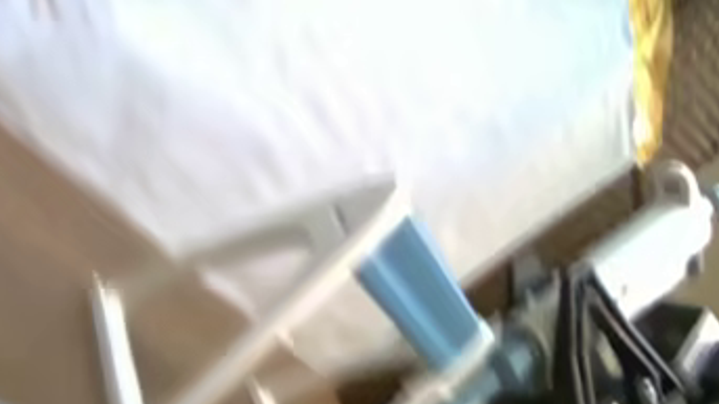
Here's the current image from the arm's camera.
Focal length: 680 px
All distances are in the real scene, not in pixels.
**How far from point [476, 176] is point [378, 338]?**
13.7 inches

**Quick one: point [325, 30] or point [378, 338], which is farther out from the camera?**
point [378, 338]

**Depth of point [124, 296] from the viewer?**
22.8 inches

